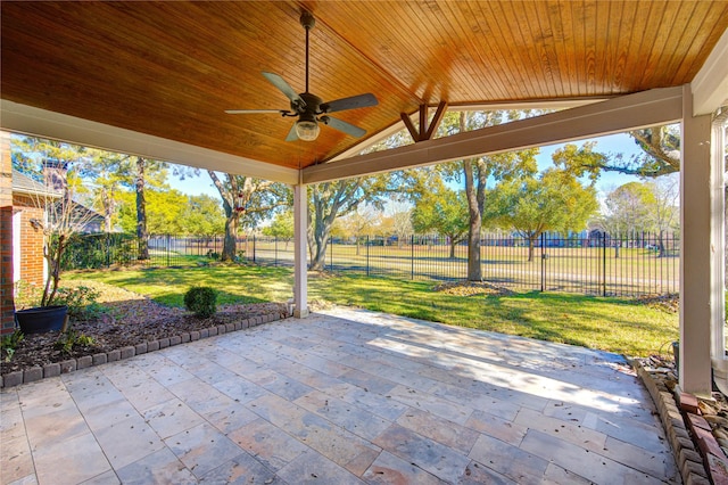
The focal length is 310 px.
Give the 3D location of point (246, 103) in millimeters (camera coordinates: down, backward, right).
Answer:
(-1607, -3566, -1358)

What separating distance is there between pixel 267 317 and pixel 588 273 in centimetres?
967

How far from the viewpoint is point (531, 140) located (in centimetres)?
317

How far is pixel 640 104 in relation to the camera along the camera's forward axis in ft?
8.91

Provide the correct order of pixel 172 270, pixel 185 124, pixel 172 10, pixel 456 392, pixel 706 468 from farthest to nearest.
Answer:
pixel 172 270 → pixel 185 124 → pixel 456 392 → pixel 172 10 → pixel 706 468

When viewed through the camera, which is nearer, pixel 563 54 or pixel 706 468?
pixel 706 468

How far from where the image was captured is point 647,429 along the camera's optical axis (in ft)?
7.47

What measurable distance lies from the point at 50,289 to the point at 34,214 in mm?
1297

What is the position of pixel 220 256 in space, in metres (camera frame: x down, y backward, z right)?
(0.53, -11.53, -5.37)

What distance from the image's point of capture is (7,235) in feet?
11.7

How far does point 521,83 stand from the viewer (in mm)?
3164

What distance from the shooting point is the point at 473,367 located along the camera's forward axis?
11.3 ft

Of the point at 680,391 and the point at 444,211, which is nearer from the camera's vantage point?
the point at 680,391

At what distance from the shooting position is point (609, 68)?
257 centimetres

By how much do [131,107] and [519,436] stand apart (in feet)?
15.1

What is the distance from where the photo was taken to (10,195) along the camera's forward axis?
12.2 ft

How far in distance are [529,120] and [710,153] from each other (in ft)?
4.60

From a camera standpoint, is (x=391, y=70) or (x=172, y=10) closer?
(x=172, y=10)

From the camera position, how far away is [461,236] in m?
11.4

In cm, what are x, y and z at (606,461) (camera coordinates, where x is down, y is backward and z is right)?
(139, -197, 154)

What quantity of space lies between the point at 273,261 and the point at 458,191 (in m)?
7.62

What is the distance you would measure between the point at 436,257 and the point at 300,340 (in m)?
6.72

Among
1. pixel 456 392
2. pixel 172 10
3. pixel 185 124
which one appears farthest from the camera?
pixel 185 124
